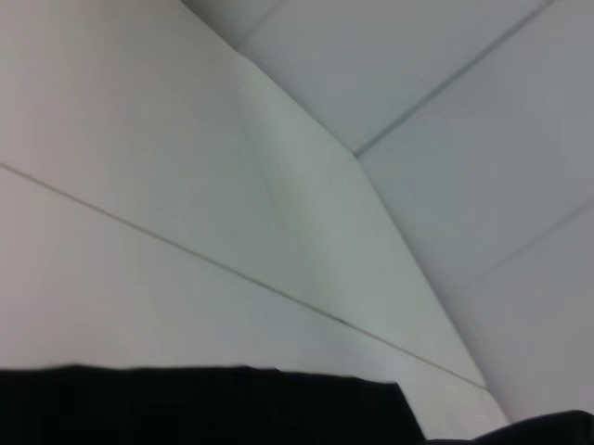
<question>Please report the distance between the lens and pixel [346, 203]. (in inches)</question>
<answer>Around 37 in.</answer>
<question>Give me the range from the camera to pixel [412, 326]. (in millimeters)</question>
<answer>Around 795 mm.</answer>
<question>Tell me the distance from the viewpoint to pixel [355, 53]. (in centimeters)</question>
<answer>Around 104 cm.</answer>
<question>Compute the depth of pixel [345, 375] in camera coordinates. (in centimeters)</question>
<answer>Around 52 cm.</answer>
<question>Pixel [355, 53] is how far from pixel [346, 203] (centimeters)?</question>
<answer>Around 30 cm.</answer>
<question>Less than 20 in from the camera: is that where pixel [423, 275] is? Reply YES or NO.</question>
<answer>NO.</answer>
